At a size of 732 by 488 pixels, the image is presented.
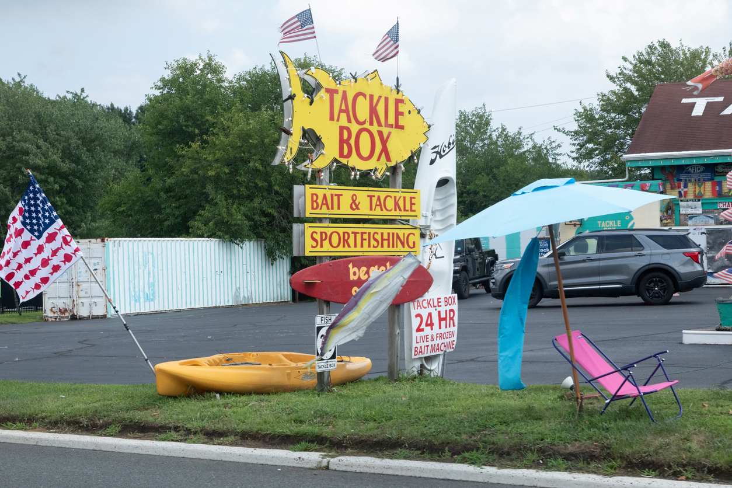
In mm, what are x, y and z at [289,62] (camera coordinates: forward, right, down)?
(8789, -787, -1879)

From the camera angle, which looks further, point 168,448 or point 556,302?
point 556,302

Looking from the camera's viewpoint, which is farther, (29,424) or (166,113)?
(166,113)

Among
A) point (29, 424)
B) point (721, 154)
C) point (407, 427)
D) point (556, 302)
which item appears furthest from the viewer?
point (721, 154)

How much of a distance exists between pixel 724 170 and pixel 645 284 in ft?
37.0

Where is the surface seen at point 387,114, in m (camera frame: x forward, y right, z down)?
(10.02, 0.25, -1.52)

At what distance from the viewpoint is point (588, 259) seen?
2081 centimetres

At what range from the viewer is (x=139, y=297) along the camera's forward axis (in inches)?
1034

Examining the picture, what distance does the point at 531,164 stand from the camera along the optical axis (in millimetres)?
58969

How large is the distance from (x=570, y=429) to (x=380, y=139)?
4517 mm

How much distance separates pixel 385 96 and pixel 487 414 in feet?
13.9

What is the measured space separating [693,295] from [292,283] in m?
17.4

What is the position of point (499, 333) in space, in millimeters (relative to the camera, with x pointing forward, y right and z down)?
(7352, 1158, 770)

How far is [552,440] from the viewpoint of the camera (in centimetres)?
643

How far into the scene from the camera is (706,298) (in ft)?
72.3

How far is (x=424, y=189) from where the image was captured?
10539mm

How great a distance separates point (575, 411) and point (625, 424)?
604 mm

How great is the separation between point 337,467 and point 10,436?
11.4ft

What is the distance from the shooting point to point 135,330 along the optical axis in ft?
66.3

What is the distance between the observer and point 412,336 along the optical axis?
9.91m

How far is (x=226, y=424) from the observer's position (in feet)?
25.1

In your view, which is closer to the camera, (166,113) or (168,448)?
(168,448)

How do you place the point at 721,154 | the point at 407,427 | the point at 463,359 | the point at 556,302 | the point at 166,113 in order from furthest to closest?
1. the point at 166,113
2. the point at 721,154
3. the point at 556,302
4. the point at 463,359
5. the point at 407,427
